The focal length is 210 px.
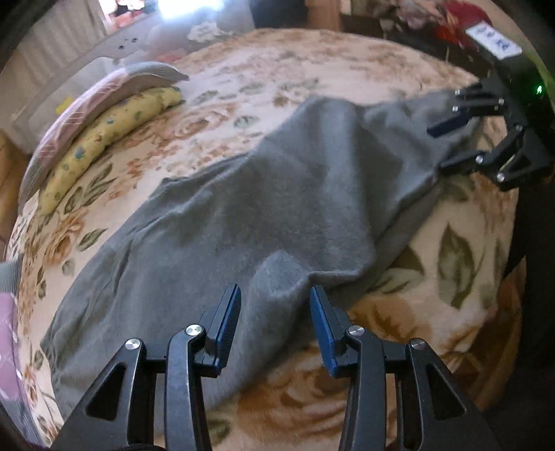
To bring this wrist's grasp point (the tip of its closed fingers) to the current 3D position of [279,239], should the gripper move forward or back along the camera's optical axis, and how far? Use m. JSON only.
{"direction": "forward", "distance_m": 0.055}

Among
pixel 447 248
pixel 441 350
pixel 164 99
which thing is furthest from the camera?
pixel 164 99

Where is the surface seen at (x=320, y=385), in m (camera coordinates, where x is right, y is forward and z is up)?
(0.037, 0.138, -0.121)

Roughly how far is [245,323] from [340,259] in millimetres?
92

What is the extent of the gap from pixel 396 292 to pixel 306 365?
100 mm

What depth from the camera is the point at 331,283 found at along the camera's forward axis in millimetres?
158

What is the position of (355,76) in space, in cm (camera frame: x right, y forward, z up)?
(19.7, 38.7, 38.7)

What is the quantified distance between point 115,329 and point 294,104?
17.40 inches

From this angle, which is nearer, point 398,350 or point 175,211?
point 398,350

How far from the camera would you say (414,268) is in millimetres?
170

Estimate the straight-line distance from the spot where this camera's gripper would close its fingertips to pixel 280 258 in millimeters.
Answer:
48

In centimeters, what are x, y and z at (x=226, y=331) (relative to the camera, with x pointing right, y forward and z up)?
(-2.1, 8.4, -4.2)

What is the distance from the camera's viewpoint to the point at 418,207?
0.180m

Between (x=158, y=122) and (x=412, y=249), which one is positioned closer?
(x=412, y=249)

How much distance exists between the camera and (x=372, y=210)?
0.182 meters

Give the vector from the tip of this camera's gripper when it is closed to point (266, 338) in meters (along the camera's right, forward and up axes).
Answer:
(-0.006, 0.016, -0.042)

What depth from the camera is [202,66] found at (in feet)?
1.954

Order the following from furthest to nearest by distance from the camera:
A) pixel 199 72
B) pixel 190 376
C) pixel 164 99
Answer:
pixel 199 72
pixel 164 99
pixel 190 376

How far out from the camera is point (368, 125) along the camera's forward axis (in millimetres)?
212

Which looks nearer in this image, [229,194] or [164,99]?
[229,194]

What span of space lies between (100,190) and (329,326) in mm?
471

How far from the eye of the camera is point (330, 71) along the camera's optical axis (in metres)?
0.415

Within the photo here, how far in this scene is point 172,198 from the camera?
235 millimetres

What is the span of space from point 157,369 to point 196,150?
1.082 ft

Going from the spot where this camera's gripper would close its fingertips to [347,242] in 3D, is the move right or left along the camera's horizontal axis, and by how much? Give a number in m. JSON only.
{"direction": "right", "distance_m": 0.061}

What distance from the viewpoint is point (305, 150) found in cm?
21.6

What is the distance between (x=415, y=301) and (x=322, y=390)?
113mm
